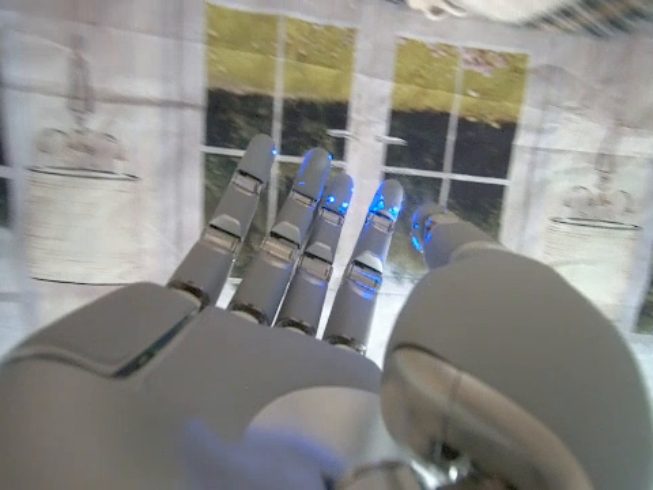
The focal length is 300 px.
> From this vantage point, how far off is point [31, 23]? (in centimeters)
It's 28.6 cm away.
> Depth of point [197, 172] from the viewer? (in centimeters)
32.1 cm.
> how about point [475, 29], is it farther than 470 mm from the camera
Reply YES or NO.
NO
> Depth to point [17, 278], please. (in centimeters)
It's about 32.0 cm away.
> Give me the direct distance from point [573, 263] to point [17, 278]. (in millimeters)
Straight line: 634 mm.
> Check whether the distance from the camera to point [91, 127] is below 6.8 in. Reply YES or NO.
NO
